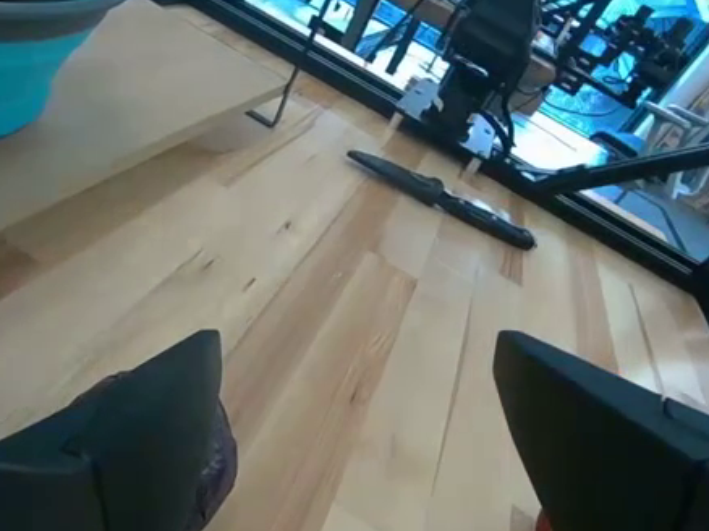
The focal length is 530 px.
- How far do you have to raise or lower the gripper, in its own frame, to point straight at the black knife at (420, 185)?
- Down: 4.6 centimetres.
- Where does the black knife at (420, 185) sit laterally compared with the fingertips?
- Right: 8.3 centimetres.
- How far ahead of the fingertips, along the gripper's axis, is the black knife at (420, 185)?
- 40.2 centimetres.
